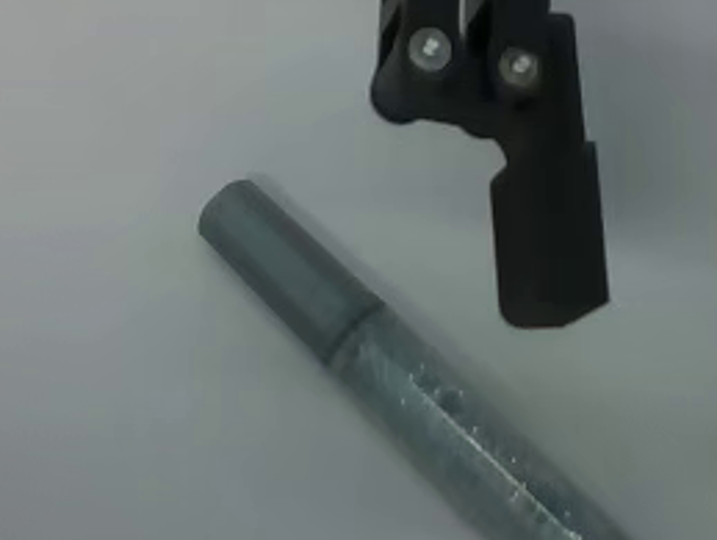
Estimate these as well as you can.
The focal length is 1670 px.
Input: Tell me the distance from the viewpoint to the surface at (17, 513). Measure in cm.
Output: About 25.7 cm
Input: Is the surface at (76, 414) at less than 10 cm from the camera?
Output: No
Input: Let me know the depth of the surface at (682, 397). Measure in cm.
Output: About 27.0 cm
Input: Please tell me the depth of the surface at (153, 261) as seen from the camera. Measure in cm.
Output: About 27.8 cm
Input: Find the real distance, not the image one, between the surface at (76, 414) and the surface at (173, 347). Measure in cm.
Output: About 1.9 cm
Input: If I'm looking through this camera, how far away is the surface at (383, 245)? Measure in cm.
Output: About 28.1 cm
